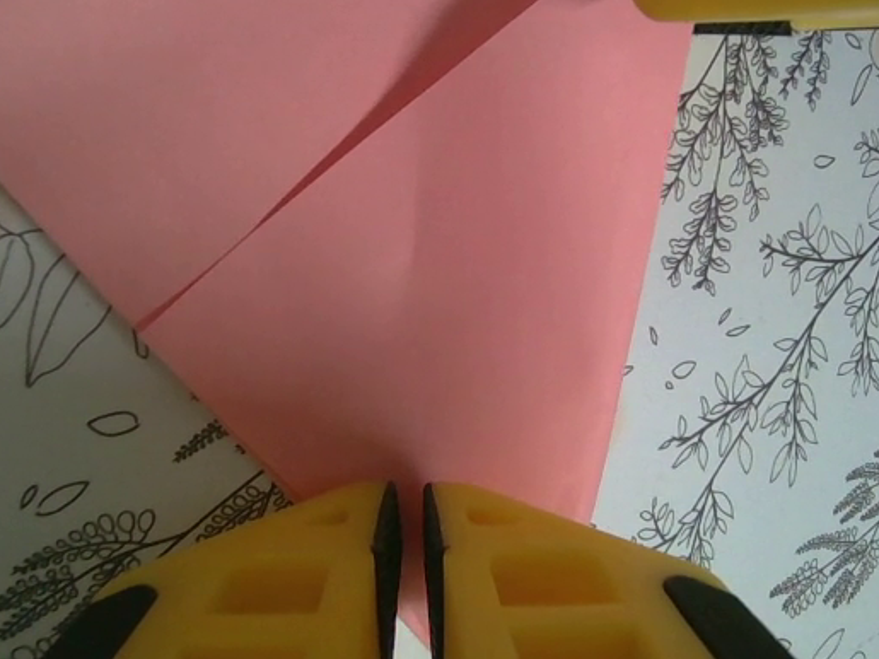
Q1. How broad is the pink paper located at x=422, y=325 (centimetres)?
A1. 7.7

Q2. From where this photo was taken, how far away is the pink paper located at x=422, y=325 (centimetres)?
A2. 9.3

